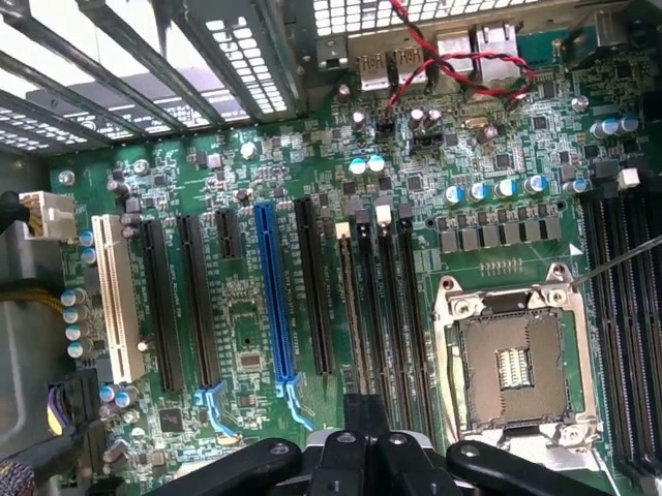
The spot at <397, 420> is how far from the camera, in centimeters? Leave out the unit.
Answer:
21.0
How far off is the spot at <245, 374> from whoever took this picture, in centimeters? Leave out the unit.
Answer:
21.7
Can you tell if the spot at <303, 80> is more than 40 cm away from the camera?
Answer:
no
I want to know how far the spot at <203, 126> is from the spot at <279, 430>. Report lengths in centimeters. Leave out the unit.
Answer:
16.5
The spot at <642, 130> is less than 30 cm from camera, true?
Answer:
yes
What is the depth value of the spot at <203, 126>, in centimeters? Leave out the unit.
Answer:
21.0
